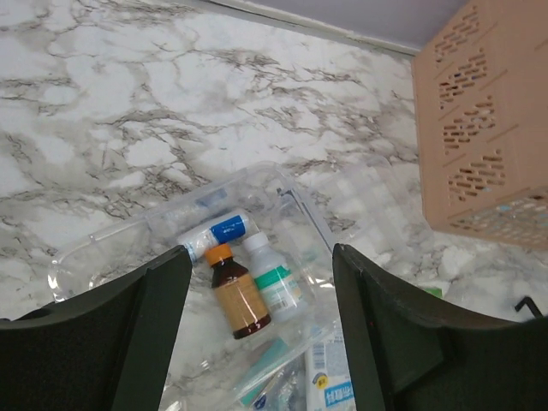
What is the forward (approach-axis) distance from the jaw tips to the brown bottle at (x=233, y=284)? 8.3 cm
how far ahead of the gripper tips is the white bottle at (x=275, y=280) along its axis 9.3 cm
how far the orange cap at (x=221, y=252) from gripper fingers 22.3 cm
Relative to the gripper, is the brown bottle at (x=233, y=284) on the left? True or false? True
